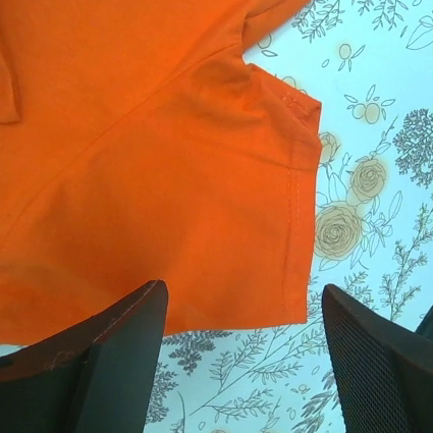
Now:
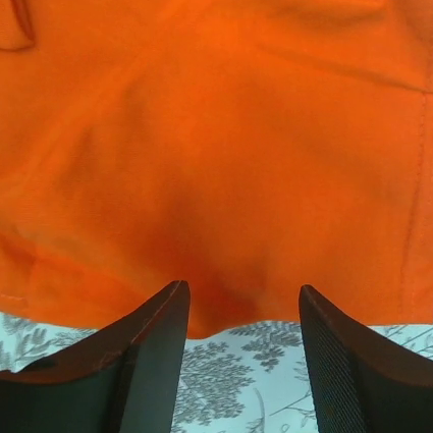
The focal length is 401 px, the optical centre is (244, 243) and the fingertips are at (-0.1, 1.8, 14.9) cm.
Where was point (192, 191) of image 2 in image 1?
[137, 232]
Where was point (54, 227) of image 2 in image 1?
[33, 258]
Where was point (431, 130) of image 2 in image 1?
[294, 191]
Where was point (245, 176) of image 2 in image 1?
[175, 221]
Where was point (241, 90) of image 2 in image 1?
[175, 163]
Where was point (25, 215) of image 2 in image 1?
[10, 248]
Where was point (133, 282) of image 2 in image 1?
[87, 303]
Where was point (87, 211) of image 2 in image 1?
[56, 246]
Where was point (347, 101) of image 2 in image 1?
[243, 171]
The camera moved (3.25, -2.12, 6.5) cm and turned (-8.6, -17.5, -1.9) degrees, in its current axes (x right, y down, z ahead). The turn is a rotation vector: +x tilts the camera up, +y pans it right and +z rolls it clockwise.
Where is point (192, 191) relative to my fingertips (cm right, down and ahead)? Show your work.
In image 1: (137, 232)
Lens distortion: small
Without the rotation = (137, 232) rotated by (8.6, 17.5, 1.9) degrees = (263, 170)
Disparity in x = 263 - 192 = 71 px
Pixels from centre = 263 - 244 = 19 px
Depth = (focal length × move right - pixels from centre × move ahead) / disparity = (401 × 3.25 - 19 × 6.5) / 71 = (1303.25 - 123.5) / 71 = 1179.75 / 71 = 16.6 cm
Right of the camera = (x - centre x) × depth / focal length = (192 - 244) × 16.6 / 401 = -2.2 cm
Down from the camera = (y - centre y) × depth / focal length = (191 - 243) × 16.6 / 401 = -2.2 cm
Offset = (right, down, depth) - fingertips = (-2.2, -2.2, 16.6) - (-0.1, 1.8, 14.9) = (-2.1, -4.0, 1.7) cm
Between the fingers? no
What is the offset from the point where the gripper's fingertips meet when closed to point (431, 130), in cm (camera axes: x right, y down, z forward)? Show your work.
In image 1: (294, 191)
Lens distortion: small
Without the rotation = (294, 191) rotated by (8.6, 17.5, 1.9) degrees = (435, 124)
Disparity in y = 124 - 130 = -6 px, too small to triangulate
Depth ≈ 15.9 cm
Right of the camera = (x - centre x) × depth / focal length = (431 - 244) × 15.9 / 401 = 7.4 cm
Down from the camera = (y - centre y) × depth / focal length = (130 - 243) × 15.9 / 401 = -4.5 cm
Offset = (right, down, depth) - fingertips = (7.4, -4.5, 15.9) - (-0.1, 1.8, 14.9) = (7.5, -6.3, 1.0) cm
Between the fingers? no
